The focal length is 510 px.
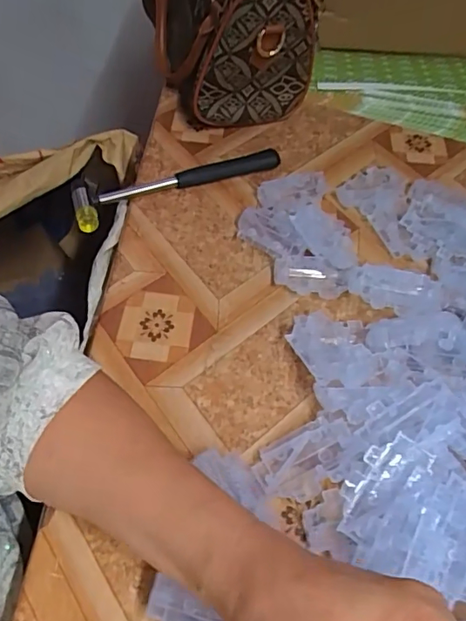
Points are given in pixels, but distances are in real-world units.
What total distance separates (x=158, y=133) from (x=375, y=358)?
13.57 inches

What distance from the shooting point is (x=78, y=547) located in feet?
1.045

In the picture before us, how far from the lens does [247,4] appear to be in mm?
462

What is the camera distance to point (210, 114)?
1.797 ft

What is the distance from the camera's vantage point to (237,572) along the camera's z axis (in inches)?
8.57

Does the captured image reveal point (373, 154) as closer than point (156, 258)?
No

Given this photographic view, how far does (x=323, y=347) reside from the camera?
392mm

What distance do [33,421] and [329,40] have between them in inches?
25.07

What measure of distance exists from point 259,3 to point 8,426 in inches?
16.54

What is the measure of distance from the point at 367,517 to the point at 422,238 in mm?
264

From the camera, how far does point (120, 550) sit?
0.319 meters

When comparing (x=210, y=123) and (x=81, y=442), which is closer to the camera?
(x=81, y=442)

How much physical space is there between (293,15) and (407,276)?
27.2 cm

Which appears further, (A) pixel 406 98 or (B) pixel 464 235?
(A) pixel 406 98

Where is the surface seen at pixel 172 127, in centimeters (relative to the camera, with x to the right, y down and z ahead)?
(-6.9, -20.9, 57.5)

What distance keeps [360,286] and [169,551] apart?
0.870ft

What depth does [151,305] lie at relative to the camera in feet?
1.402

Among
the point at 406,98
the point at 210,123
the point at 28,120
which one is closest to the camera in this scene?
the point at 210,123

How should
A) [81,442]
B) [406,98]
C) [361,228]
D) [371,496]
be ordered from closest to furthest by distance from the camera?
[81,442]
[371,496]
[361,228]
[406,98]

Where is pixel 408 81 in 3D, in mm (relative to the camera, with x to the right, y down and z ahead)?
(212, -280, 631)

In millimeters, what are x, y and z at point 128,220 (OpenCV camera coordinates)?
(-101, -86, 483)

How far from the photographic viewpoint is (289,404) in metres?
0.386

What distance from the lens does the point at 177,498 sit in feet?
0.813
